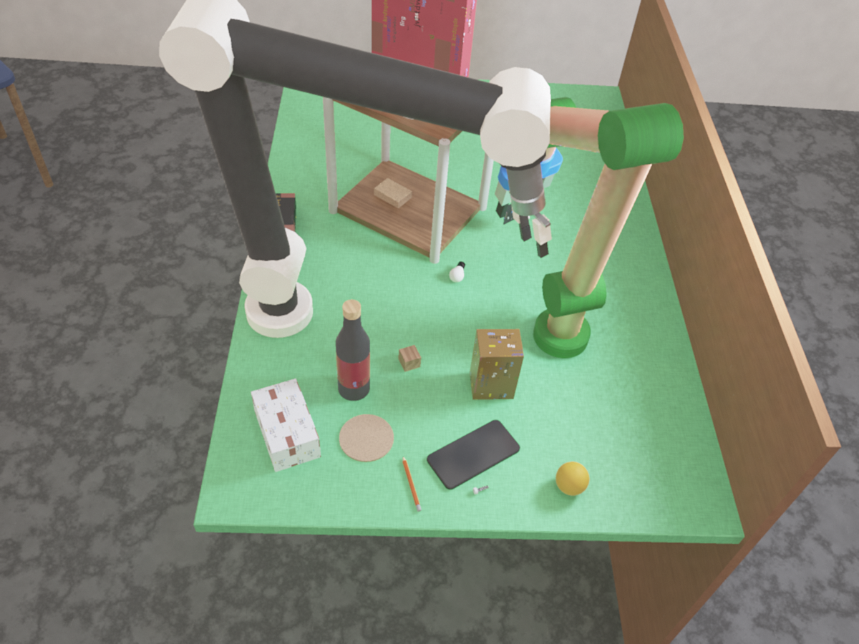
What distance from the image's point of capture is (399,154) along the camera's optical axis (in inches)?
75.86

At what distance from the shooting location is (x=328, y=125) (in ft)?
5.219

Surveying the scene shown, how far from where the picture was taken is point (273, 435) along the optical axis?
1.318 metres

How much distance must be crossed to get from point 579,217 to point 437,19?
0.604 metres

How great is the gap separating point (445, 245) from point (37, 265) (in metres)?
1.658

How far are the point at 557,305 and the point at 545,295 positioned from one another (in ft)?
0.164

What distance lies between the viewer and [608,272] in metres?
1.703

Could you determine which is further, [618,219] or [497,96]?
[618,219]

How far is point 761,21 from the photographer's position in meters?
3.234

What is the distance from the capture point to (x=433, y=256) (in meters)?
1.674

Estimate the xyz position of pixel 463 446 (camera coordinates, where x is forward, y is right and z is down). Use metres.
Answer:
(1.389, 0.060, 0.220)

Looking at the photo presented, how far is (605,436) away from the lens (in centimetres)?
142.9

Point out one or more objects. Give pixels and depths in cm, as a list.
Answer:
- coaster (366, 438): 139.3 cm
- bottle (353, 355): 134.3 cm

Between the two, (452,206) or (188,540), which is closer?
(452,206)

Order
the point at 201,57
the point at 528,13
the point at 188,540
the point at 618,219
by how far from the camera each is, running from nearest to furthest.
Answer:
the point at 201,57 → the point at 618,219 → the point at 188,540 → the point at 528,13

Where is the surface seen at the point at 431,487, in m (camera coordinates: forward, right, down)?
(1.342, 0.003, 0.284)

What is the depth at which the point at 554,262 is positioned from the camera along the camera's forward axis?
171.4 centimetres

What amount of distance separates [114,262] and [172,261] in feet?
0.626
